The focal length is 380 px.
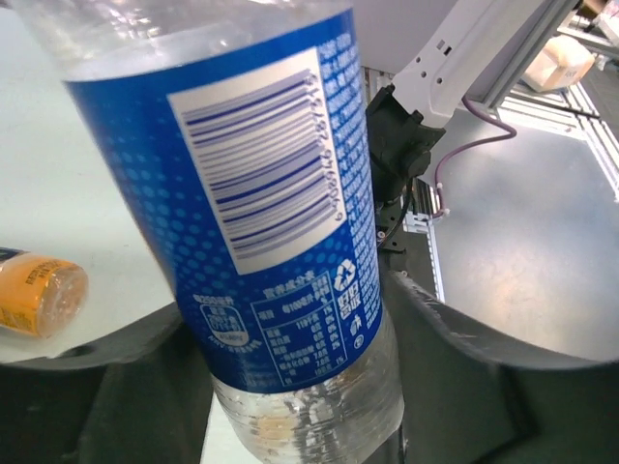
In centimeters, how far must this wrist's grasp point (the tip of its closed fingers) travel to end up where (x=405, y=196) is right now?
41.2

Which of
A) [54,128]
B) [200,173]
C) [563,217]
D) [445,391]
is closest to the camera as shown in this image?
[200,173]

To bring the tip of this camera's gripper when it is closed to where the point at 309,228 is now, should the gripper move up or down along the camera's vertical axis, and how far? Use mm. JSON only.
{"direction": "up", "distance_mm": 19}

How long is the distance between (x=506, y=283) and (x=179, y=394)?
49.2 centimetres

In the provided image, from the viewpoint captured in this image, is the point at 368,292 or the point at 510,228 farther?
the point at 510,228

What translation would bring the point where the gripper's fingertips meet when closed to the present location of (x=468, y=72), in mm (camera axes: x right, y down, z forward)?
(152, -175, 212)

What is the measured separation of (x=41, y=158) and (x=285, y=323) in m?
0.50

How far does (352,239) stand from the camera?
0.08 meters

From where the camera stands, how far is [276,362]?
0.279 ft

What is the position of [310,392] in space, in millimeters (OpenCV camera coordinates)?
(0, 39, 93)

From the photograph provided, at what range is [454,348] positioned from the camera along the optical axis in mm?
79

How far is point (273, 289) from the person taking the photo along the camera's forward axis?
74mm

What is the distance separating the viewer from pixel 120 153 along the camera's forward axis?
0.209ft

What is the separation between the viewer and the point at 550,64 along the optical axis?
78.2cm

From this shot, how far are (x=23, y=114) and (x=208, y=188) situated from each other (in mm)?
560

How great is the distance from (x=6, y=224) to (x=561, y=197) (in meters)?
0.77

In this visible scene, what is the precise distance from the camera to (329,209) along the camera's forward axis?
2.86 inches

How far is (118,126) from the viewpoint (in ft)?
0.20

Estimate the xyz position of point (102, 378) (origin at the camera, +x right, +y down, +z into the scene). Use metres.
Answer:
(-0.034, 0.023, 0.061)

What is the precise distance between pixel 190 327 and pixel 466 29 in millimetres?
365

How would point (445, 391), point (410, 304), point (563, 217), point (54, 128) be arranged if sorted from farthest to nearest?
point (563, 217)
point (54, 128)
point (410, 304)
point (445, 391)

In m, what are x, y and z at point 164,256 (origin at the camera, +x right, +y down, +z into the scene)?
(-0.030, 0.004, 0.077)

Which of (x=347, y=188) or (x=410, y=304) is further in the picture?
(x=410, y=304)

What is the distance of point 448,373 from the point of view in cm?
8.2

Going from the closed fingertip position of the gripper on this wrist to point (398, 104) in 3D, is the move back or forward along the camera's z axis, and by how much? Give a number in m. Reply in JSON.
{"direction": "forward", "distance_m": 0.250}

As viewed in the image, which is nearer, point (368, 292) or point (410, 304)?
point (368, 292)

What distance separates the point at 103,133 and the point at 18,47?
66.6 cm
